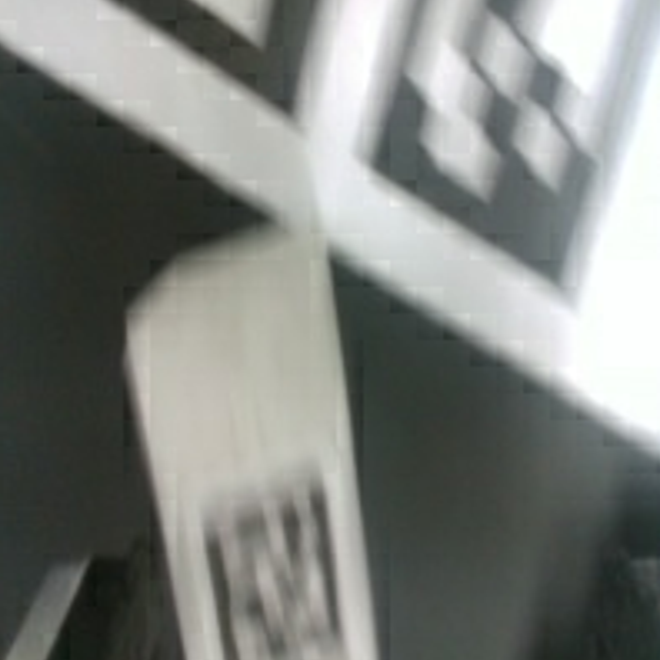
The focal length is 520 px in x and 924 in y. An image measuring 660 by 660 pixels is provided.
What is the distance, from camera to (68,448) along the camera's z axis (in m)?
0.105

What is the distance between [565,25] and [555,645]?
0.240 ft

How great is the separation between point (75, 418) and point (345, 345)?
53 mm

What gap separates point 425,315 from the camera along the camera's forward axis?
102 millimetres

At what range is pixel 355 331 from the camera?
0.335 feet

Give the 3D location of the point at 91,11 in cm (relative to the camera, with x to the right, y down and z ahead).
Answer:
(-4.1, -3.1, 9.2)

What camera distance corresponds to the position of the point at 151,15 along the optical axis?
0.092 m

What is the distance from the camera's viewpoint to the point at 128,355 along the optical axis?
10.2cm

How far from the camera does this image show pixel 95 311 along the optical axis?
0.329ft

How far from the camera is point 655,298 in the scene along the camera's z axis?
0.338 feet

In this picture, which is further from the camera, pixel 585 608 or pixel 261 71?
pixel 585 608

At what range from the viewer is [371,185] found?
98 millimetres

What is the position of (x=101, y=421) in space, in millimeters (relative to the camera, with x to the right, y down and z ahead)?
(-44, 10, 104)

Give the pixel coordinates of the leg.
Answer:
(248, 408)

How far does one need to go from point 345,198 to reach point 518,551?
0.185ft
